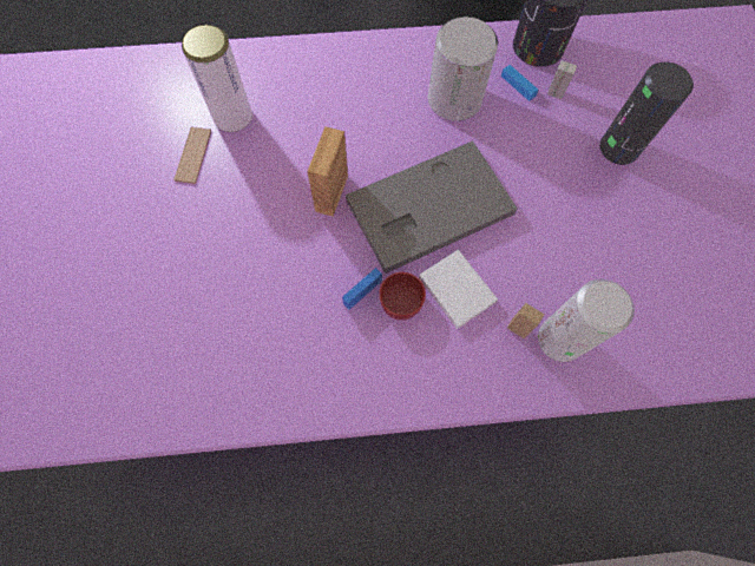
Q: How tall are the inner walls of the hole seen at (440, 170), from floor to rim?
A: 3 millimetres.
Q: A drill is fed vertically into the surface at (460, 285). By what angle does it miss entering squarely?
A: 0°.
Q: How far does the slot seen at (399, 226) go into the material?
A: 8 millimetres.
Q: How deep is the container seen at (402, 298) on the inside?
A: 24 millimetres.
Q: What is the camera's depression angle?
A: 70°.
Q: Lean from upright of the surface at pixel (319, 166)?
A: 89°.
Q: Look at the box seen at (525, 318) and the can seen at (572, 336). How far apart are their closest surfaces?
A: 10 millimetres.
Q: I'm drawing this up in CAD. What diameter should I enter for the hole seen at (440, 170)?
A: 24 millimetres.
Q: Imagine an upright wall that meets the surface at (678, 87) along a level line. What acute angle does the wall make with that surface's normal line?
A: 1°.
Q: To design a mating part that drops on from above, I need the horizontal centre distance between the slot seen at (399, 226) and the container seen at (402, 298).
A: 90 millimetres.
